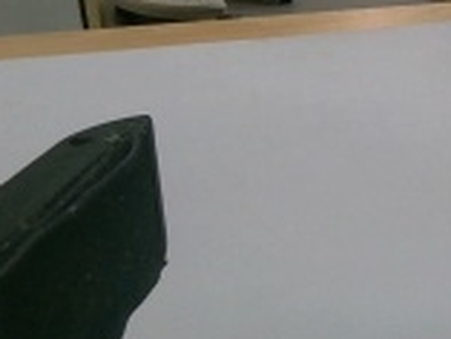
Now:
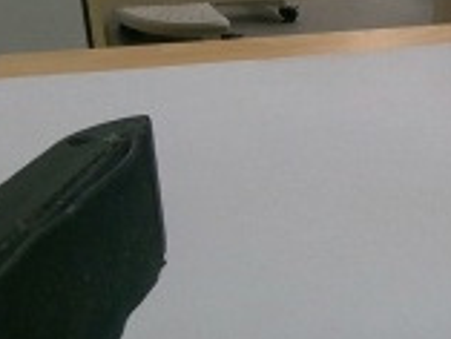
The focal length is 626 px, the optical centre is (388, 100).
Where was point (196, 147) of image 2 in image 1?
[189, 129]
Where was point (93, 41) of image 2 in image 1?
[87, 23]
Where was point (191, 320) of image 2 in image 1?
[184, 302]
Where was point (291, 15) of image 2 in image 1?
out of view
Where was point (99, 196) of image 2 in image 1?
on the gripper
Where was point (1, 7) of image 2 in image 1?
out of view
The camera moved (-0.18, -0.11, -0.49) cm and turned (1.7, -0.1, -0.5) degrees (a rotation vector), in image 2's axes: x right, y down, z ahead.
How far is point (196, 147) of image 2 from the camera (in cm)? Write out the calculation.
Match in image 1: (189, 129)
Lens distortion: small
With the camera's turn undone = (189, 129) rotated by (-1.7, 0.1, 0.5) degrees = (190, 146)
Shift in x = 190 − 196 = -6 px, too small to triangulate
Depth ≈ 33.6 cm
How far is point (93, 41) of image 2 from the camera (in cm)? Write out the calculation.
Match in image 1: (87, 23)
Lens distortion: small
With the camera's turn undone = (87, 23) rotated by (-1.7, 0.1, 0.5) degrees = (90, 39)
Shift in x = 90 − 93 = -3 px, too small to triangulate
Depth ≈ 137.2 cm
